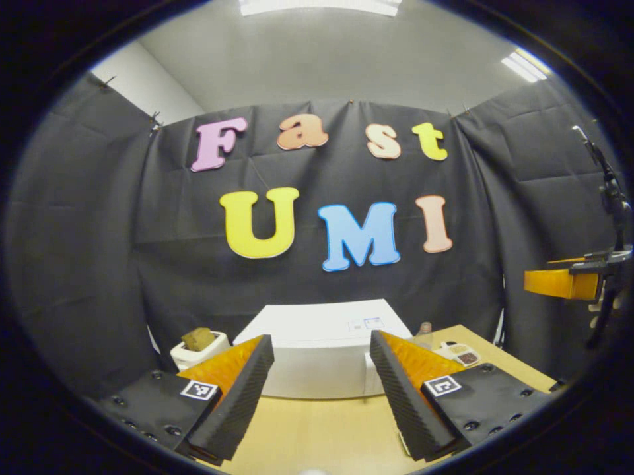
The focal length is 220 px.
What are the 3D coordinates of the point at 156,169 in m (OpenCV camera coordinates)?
(-0.888, -0.435, 0.864)

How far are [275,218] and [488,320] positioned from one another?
4.695 ft

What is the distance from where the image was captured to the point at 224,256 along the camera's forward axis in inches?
33.95

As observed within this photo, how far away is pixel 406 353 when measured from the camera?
102mm

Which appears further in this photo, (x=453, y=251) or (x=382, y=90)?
(x=382, y=90)

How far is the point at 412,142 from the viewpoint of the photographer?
1.053 m

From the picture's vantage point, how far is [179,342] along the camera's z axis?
77.6 centimetres

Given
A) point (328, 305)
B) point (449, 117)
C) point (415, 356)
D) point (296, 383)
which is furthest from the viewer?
point (449, 117)

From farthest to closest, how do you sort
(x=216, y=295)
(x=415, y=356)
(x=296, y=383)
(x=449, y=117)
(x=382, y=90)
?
(x=382, y=90) > (x=449, y=117) > (x=216, y=295) > (x=296, y=383) > (x=415, y=356)

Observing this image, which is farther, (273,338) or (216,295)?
(216,295)

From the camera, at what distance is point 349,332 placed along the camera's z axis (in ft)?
1.550

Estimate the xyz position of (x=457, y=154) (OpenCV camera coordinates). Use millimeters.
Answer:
(920, -630, 1062)

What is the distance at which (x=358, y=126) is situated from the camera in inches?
41.09

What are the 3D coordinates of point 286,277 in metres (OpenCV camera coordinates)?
(-0.130, 0.196, 0.891)

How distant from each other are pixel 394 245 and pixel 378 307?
0.428 m

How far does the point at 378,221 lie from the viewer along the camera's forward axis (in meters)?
0.954

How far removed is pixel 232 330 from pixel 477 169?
172.6 centimetres

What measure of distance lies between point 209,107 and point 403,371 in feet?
11.285

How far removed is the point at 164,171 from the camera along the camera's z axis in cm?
87.8

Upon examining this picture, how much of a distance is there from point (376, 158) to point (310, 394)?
1186 millimetres

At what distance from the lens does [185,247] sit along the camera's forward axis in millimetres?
836

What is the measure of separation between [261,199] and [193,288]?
0.567m

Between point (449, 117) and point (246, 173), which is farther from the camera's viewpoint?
point (449, 117)
